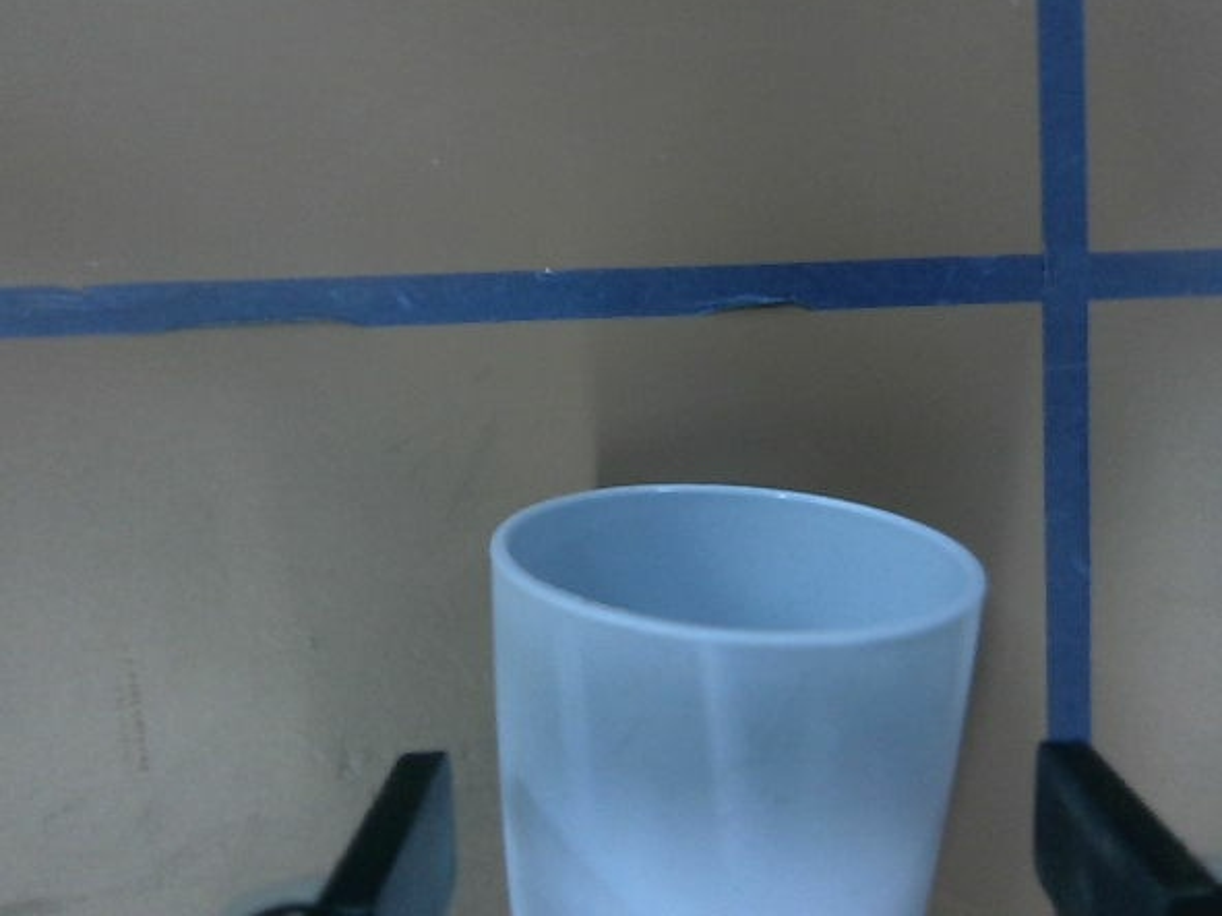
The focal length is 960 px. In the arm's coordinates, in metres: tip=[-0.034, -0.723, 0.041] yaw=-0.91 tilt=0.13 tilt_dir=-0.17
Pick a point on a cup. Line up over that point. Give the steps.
Cup: pixel (732, 730)
Spot straight below the gripper: (737, 768)
Gap right in the image: about -0.004 m
Gap up in the image: about 0.012 m
Image right, in the arm's axes = (cos(yaw), sin(yaw)) = (cos(-0.91), sin(-0.91)) = (0.614, -0.790)
Image up, in the arm's axes = (-sin(yaw), cos(yaw)) = (0.790, 0.614)
Move = gap right * image right + gap up * image up = -0.004 * (0.614, -0.790) + 0.012 * (0.790, 0.614) = (0.007, 0.011) m
Goal = tip + move = (-0.034, -0.723) + (0.007, 0.011) = (-0.027, -0.712) m
Distance to move = sqrt(0.007^2 + 0.011^2) = 0.013 m
Lined up before moving (within 0.02 m)? 0.013 < 0.02, so yes
